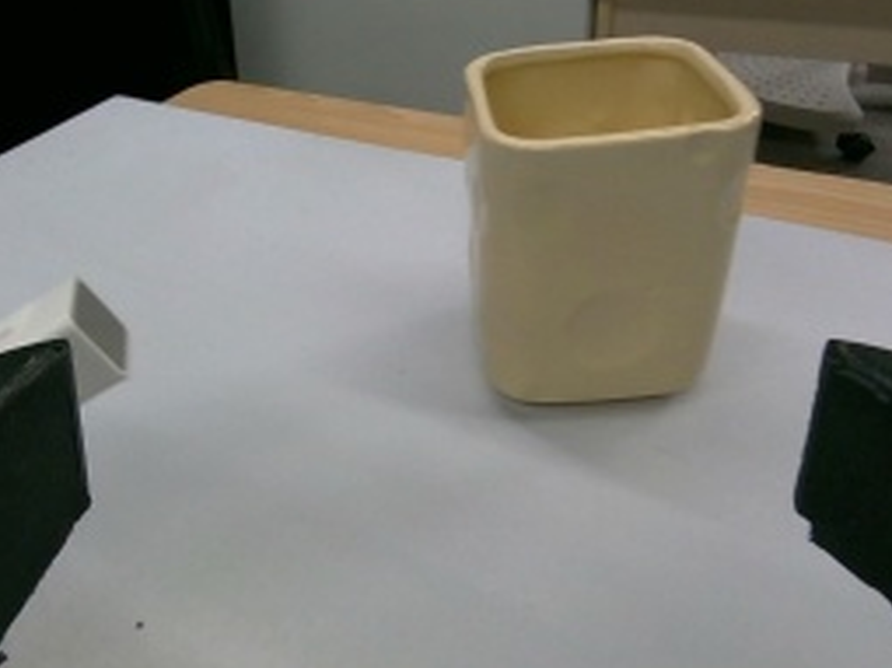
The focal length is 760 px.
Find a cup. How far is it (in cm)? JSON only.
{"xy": [610, 218], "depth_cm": 22.4}
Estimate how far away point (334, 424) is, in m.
0.29
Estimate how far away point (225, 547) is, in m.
0.25
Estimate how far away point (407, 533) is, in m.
0.25
